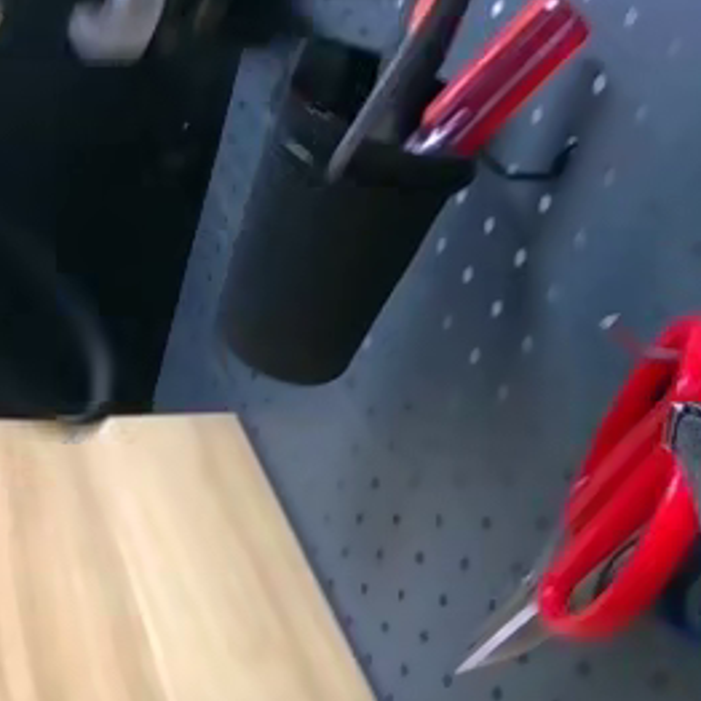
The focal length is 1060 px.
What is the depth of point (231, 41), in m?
0.24
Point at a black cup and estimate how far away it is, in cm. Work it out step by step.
Pixel: (325, 250)
Edge pixels: (256, 189), (413, 251)
Span in the image = √((413 - 256)² + (251 - 189)²) = 169 px
True span ≈ 6.1 cm
Depth = focal length × true span / span in the image = 1060 × 6.1 / 169 = 38.3 cm
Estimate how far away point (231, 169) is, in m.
0.71
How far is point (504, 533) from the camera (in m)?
0.42
